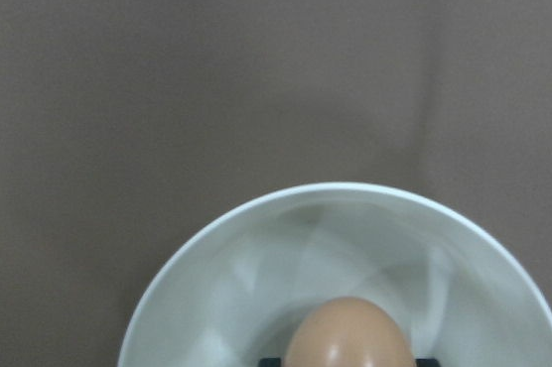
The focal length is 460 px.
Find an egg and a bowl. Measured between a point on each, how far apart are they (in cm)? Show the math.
Egg: at (347, 333), depth ≈ 13.9 cm
Bowl: at (223, 306), depth ≈ 16.5 cm
Difference in the image plane ≈ 4.3 cm
Depth difference = 16.5 - 13.9 = 2.6 cm
Straight-line distance = √(difference in the image plane² + depth difference²) = √(4.3² + 2.6²) = 5.0 cm
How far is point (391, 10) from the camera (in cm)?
16.7
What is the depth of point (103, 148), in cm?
17.1
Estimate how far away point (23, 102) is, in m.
0.172
